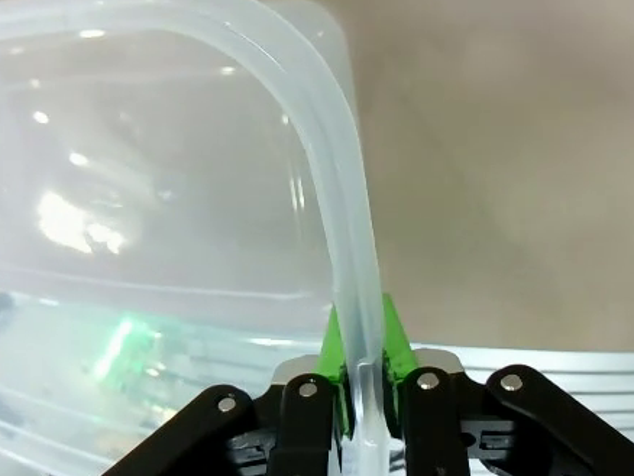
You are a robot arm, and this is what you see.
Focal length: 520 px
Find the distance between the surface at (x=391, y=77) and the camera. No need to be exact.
7 in

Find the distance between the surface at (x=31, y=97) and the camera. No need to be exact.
9 in

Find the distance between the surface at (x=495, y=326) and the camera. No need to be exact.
9 in

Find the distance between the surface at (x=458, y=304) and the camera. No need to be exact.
9 in

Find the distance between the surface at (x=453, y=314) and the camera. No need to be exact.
9 in

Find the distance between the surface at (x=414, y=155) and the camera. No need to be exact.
8 in

